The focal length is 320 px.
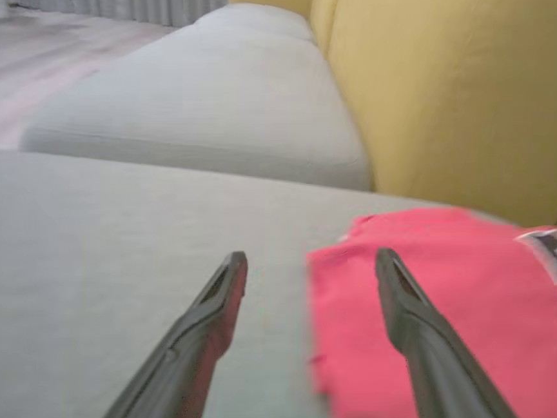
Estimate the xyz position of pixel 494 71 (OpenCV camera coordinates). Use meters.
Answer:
(0.258, -0.166, 0.369)

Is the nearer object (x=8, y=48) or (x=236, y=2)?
(x=8, y=48)

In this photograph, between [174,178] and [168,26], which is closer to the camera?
[174,178]

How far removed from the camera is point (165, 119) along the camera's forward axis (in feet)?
1.685

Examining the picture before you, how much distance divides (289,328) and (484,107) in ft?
1.258

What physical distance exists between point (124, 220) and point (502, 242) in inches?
10.81

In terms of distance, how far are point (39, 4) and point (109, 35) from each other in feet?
3.945

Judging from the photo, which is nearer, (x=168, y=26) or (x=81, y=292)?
(x=81, y=292)

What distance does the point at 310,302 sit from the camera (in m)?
0.208

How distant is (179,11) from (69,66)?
68.79 inches

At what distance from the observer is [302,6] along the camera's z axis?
233.2 cm

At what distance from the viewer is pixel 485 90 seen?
0.382 m

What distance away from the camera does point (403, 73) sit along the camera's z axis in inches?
19.59

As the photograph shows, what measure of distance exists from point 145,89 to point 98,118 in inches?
4.48

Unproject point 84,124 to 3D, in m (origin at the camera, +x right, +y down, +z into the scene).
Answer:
(-0.279, -0.121, 0.492)

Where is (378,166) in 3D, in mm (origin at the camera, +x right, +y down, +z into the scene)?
(173, -73, 543)

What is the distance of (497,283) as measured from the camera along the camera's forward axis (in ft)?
0.556

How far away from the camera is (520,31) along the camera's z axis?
34.4 cm

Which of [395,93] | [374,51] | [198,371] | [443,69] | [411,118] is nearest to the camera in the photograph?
[198,371]

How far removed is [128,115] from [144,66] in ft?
0.807

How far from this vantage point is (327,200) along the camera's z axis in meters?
0.330

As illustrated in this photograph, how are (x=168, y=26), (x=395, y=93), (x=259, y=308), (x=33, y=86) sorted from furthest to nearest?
(x=168, y=26)
(x=33, y=86)
(x=395, y=93)
(x=259, y=308)

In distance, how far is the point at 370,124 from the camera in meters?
0.619
